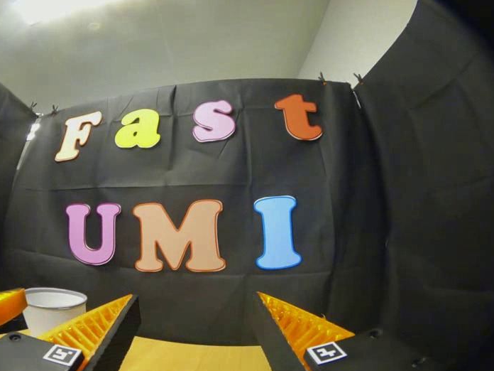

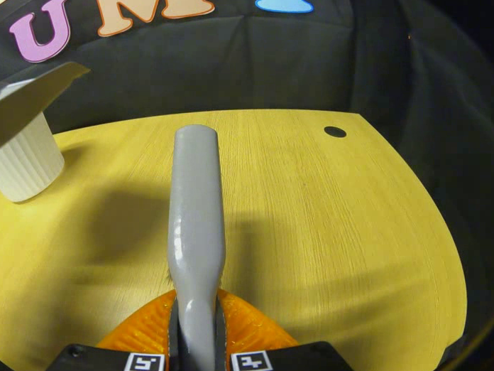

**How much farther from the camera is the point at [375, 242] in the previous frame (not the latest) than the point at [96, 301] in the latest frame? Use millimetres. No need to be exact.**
683 mm.

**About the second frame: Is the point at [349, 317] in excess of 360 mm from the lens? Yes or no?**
No.

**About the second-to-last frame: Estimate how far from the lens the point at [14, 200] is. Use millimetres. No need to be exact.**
Approx. 873 mm.

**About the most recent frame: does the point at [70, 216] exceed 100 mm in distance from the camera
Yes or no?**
Yes.

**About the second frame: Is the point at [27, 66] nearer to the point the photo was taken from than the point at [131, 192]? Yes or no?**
No.

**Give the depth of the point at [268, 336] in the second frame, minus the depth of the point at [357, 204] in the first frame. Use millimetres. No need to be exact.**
-814 mm.

